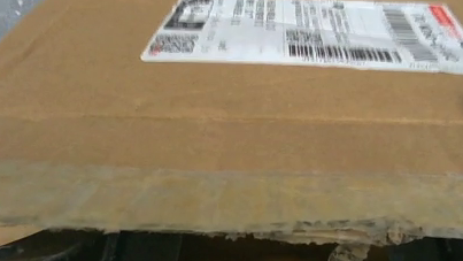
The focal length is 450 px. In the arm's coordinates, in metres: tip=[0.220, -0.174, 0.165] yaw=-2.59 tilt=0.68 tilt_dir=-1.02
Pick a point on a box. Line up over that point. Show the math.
Box: at (290, 138)
Spot straight below the gripper: (285, 89)
Gap right in the picture ~ 0.002 m
Gap up in the picture ~ 0.019 m (measured in the arm's xy plane; from this camera angle, the point appears below the landing spot)
Picture right, in the arm's axes = (cos(yaw), sin(yaw)) = (cos(-2.59), sin(-2.59)) = (-0.852, -0.524)
Picture up, in the arm's axes = (-sin(yaw), cos(yaw)) = (0.524, -0.852)
Move = gap right * picture right + gap up * picture up = 0.002 * (-0.852, -0.524) + 0.019 * (0.524, -0.852) = (0.008, -0.017) m
Goal = tip + move = (0.220, -0.174) + (0.008, -0.017) = (0.228, -0.191) m
Length of the move = sqrt(0.008**2 + (-0.017)**2) = 0.019 m
Lined up to begin with (within 0.02 m)? 0.019 < 0.02, so yes
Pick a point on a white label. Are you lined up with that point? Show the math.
White label: at (216, 29)
Spot straight below the gripper: (285, 89)
Gap right in the picture ~ -0.026 m
Gap up in the picture ~ 0.044 m
Picture right, in the arm's axes = (cos(yaw), sin(yaw)) = (cos(-2.59), sin(-2.59)) = (-0.852, -0.524)
Picture up, in the arm's axes = (-sin(yaw), cos(yaw)) = (0.524, -0.852)
Move = gap right * picture right + gap up * picture up = -0.026 * (-0.852, -0.524) + 0.044 * (0.524, -0.852) = (0.045, -0.024) m
Goal = tip + move = (0.220, -0.174) + (0.045, -0.024) = (0.265, -0.198) m
Length of the move = sqrt(0.045**2 + (-0.024)**2) = 0.051 m
Lined up (within 0.02 m)? 0.051 >= 0.02, so no
